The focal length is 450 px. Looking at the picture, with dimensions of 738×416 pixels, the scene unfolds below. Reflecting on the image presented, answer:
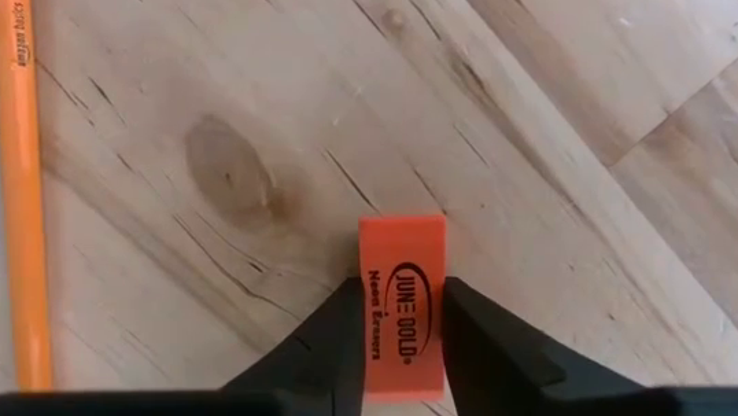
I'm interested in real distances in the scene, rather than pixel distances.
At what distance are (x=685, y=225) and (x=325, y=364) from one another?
0.093 metres

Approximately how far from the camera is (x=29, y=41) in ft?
0.311

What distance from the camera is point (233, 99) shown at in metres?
0.099

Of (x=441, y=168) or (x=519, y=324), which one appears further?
(x=441, y=168)

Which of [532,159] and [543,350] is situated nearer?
[543,350]

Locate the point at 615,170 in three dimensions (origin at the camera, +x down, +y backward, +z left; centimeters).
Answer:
(-0.8, -10.2, -5.6)

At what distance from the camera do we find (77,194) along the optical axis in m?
0.104

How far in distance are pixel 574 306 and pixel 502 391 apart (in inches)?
2.02

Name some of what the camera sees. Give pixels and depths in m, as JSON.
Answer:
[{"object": "red eraser", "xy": [399, 299], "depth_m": 0.097}]

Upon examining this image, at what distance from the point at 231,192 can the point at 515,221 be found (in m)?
0.067

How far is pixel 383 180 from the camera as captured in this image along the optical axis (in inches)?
4.05

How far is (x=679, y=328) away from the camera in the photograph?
11.0 centimetres

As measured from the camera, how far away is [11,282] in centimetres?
10.5

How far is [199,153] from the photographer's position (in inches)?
4.01

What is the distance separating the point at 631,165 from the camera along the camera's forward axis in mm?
102

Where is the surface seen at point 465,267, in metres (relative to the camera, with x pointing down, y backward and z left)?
(0.014, -0.107, -0.023)

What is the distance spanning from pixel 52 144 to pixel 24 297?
0.123 ft
